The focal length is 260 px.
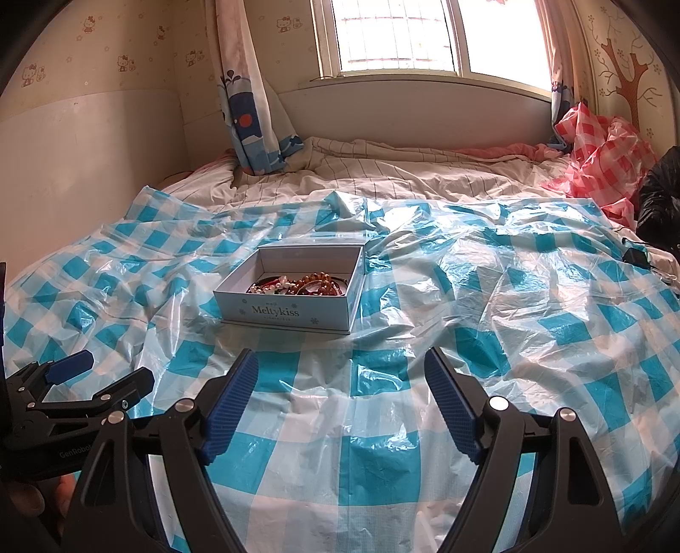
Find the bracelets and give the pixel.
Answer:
[298,285]

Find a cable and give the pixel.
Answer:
[636, 257]

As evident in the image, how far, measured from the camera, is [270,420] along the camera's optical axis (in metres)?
0.204

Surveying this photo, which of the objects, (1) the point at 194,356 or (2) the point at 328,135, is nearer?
(1) the point at 194,356

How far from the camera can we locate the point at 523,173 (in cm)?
78.6

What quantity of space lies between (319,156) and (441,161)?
0.521m

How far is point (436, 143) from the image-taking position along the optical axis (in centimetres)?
99.0

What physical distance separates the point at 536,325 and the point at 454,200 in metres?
0.546

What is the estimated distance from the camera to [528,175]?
766mm

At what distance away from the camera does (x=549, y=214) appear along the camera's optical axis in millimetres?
483

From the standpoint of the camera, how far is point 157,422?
6.3 centimetres

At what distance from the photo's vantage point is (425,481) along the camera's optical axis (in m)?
0.129

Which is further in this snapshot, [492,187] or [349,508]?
[492,187]

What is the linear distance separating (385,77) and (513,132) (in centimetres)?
65.5

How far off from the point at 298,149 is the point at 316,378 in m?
1.037

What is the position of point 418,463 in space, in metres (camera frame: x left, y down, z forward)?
(-0.052, 0.120, 0.141)

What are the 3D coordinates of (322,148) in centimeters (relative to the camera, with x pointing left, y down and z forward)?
(8.3, -59.4, 102.7)

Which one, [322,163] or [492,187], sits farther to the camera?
[322,163]

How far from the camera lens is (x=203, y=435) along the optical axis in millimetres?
63
